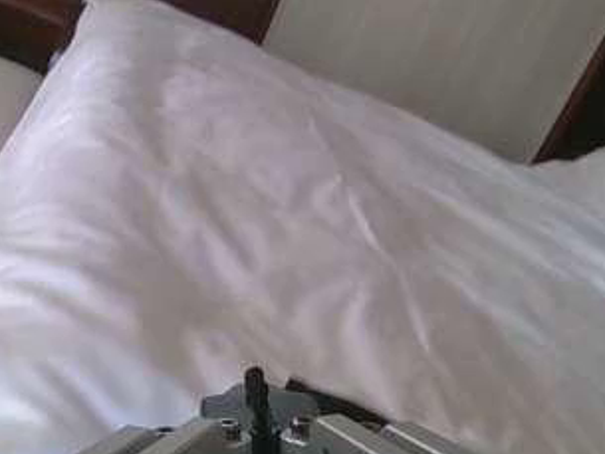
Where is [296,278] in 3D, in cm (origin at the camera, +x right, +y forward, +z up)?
(-0.6, 60.4, -4.0)

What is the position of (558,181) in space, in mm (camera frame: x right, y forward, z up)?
(572, 1844, 103)

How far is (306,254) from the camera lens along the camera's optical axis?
0.647 m

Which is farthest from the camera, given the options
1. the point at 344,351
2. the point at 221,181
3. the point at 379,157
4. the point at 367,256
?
the point at 379,157

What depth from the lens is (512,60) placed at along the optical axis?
3.785m

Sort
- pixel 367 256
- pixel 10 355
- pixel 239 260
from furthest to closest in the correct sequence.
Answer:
pixel 367 256 → pixel 239 260 → pixel 10 355

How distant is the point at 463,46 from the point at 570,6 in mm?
513

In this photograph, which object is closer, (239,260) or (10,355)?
(10,355)

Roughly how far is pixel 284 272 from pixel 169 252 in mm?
94

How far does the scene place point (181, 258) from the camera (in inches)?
22.01

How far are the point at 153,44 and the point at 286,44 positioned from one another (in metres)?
2.421

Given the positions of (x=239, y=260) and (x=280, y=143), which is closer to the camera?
(x=239, y=260)

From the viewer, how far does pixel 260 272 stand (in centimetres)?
58.8

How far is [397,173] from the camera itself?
1.098m

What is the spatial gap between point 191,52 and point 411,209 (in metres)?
0.524

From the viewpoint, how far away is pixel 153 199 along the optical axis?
2.048 feet

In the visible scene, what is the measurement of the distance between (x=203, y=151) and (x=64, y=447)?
1.782 ft

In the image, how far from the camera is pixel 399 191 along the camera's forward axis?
102.9 centimetres

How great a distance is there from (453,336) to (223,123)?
1.450 feet

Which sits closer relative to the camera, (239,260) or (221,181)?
(239,260)

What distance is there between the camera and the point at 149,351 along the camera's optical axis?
0.413m

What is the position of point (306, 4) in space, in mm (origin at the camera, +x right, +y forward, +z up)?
(12, 3519, 993)

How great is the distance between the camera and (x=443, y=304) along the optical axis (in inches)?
26.81
